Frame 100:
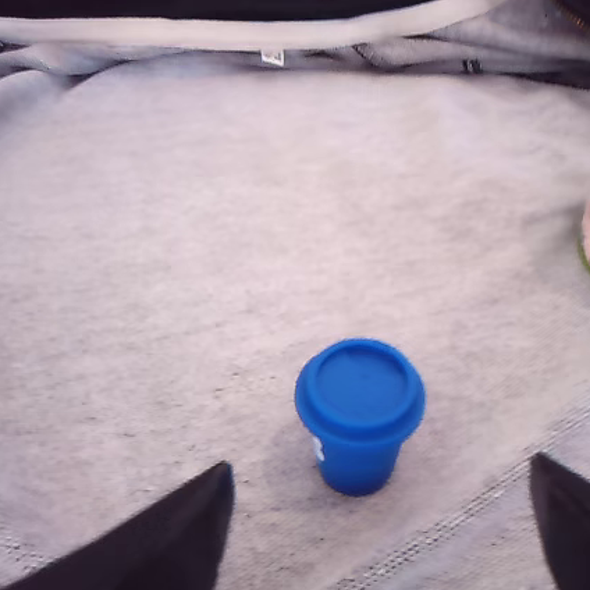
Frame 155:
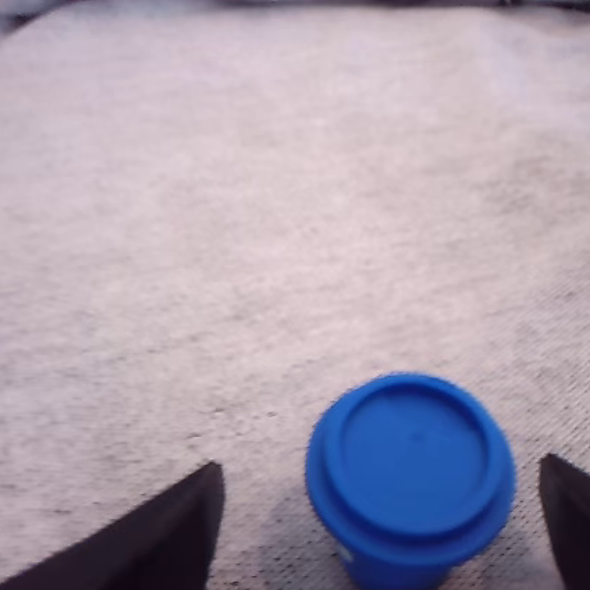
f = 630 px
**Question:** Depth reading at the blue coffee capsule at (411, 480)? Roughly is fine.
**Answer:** Maybe 4 inches.

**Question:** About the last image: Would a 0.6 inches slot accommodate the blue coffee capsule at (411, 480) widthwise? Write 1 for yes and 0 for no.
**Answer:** 0

